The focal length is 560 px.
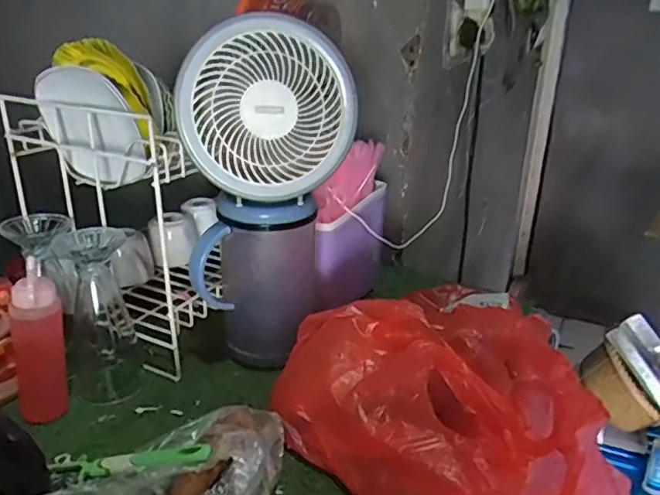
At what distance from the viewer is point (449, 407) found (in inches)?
20.12

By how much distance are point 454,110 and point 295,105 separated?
66.1 cm

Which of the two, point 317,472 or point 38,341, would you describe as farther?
point 38,341

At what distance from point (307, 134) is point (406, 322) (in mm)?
225

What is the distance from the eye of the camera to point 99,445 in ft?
1.929

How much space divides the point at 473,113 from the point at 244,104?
767 millimetres

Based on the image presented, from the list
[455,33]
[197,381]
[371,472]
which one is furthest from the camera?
[455,33]

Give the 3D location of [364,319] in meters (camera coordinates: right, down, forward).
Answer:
(0.036, 0.075, 0.580)

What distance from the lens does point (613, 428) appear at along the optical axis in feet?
4.560

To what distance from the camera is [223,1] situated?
126.1 cm

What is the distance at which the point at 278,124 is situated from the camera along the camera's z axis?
1.936 feet

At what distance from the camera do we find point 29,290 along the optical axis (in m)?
0.564

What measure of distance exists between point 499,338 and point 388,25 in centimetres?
64.0

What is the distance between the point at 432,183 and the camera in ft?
3.495

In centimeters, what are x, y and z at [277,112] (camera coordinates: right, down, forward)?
(-5.5, -14.2, 58.8)

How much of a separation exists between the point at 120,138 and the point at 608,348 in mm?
1203

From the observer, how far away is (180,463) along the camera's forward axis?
50.1 cm

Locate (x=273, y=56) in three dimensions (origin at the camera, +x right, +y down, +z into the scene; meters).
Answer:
(-0.059, -0.200, 0.585)

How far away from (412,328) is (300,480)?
18.4cm

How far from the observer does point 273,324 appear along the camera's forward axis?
29.78 inches

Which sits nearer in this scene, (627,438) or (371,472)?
(371,472)

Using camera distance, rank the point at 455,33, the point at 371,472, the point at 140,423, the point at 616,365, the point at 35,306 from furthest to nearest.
the point at 616,365, the point at 455,33, the point at 140,423, the point at 35,306, the point at 371,472

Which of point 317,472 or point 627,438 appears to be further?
point 627,438
